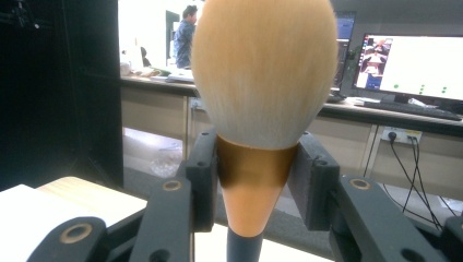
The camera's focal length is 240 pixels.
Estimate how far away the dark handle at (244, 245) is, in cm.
11.3
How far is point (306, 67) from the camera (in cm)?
6.7
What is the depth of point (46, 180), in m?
1.290
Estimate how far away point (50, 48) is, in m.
1.171
